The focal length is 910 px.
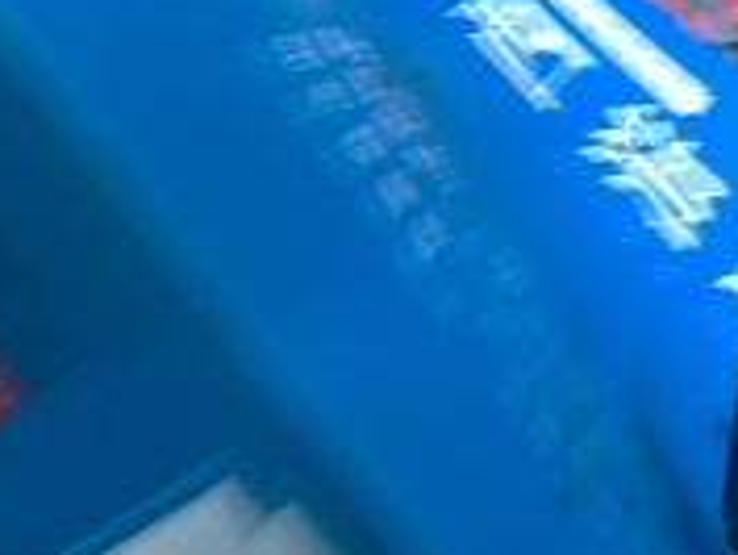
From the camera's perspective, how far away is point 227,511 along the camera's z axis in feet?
0.241

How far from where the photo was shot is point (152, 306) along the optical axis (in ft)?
0.238

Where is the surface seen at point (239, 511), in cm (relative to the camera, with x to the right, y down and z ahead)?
(-1.1, 1.9, 7.3)

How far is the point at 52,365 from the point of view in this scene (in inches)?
2.97

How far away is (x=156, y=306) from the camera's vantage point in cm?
7.2

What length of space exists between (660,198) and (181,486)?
0.399 ft

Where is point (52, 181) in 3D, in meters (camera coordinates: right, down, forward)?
(-0.025, -0.007, 0.072)

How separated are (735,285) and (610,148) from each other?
0.034 meters

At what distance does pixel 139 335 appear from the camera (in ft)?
0.240

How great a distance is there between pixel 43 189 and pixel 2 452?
0.072ft

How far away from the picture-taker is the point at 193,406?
73 millimetres

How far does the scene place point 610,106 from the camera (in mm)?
177

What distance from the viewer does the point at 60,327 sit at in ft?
0.245

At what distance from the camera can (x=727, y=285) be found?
0.161m

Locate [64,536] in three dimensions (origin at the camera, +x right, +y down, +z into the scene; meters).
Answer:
(-0.025, 0.021, 0.073)
